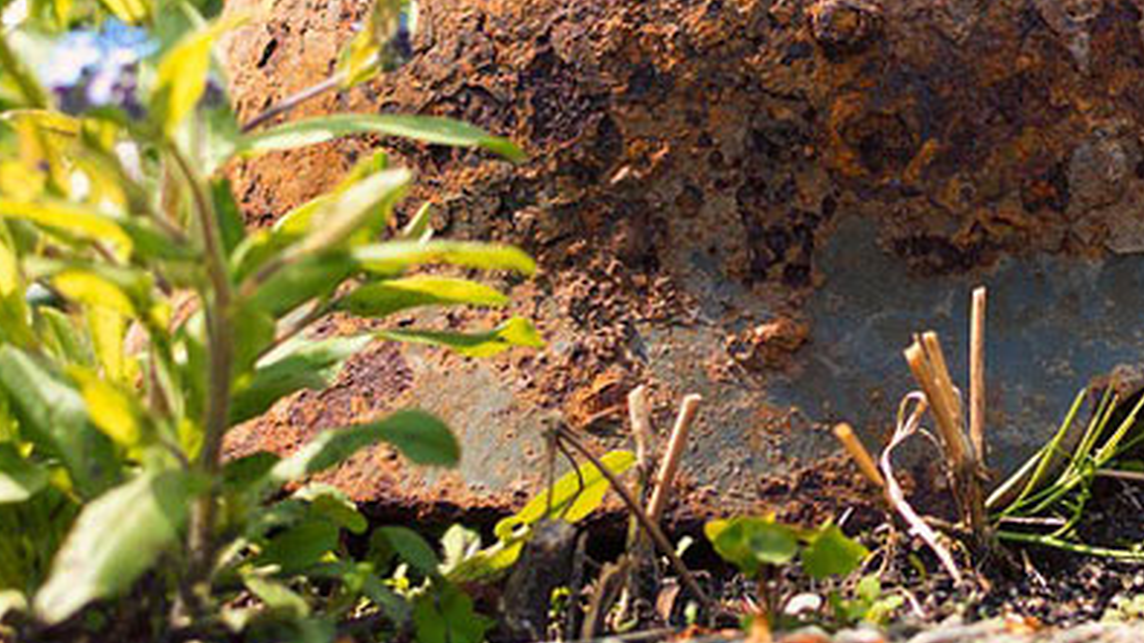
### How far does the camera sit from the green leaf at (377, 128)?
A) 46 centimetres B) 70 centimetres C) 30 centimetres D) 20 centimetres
B

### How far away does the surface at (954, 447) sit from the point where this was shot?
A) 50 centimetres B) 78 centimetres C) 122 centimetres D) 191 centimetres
B

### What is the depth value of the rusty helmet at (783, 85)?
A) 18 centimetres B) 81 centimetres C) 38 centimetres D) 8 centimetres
B

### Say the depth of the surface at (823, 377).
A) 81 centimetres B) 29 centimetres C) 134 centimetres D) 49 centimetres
A

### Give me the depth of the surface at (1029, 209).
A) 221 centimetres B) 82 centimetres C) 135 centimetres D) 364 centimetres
B

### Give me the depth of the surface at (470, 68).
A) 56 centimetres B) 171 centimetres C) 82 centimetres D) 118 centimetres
C

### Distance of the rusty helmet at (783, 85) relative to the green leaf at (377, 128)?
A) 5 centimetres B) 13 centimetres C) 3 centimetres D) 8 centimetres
B

